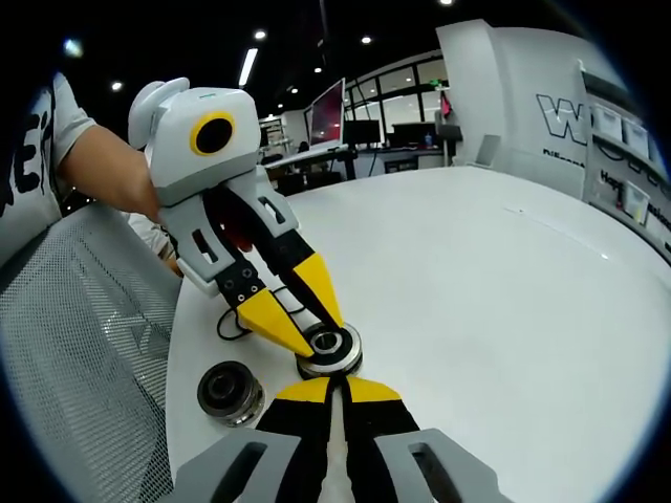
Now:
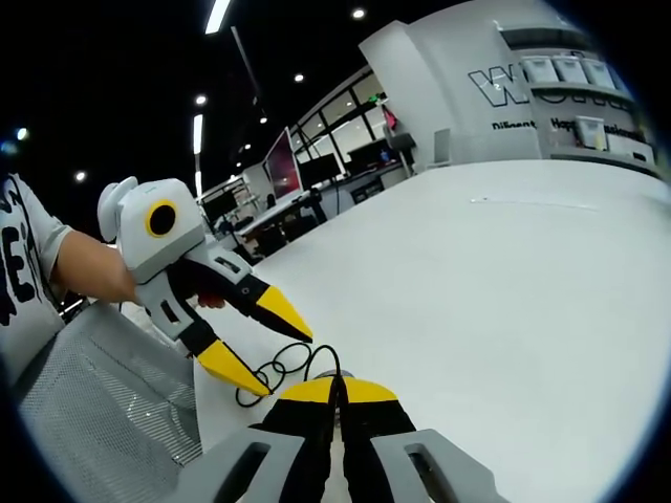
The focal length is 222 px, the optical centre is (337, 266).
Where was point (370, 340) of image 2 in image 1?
[378, 305]
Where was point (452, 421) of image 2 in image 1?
[442, 418]
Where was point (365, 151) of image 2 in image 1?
[410, 128]
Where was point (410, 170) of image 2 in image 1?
[449, 160]
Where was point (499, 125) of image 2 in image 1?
[550, 153]
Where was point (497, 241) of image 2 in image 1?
[523, 254]
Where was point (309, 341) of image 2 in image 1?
moved
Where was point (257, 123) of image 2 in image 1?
[311, 71]
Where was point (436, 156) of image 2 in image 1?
[479, 157]
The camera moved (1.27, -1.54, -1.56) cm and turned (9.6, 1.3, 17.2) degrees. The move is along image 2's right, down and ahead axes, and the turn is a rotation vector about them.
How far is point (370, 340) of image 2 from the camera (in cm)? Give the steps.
Same point in image 1: (378, 305)
Lens distortion: small
Without the rotation = (378, 305) rotated by (-9.6, -1.3, -17.2) degrees = (390, 330)
Parallax in x = 390 - 370 = 20 px
Pixels from centre = 390 - 337 = 53 px
Depth = (focal length · move right - pixels from centre · move ahead) / parallax = (222 · 1.27 - 53 · (-1.56)) / 20 = (281.94 - (-82.68)) / 20 = 364.62 / 20 = 18.2 cm
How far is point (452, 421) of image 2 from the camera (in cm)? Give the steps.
Same point in image 1: (442, 418)
Lens distortion: too large to triangulate
Depth ≈ 9.6 cm
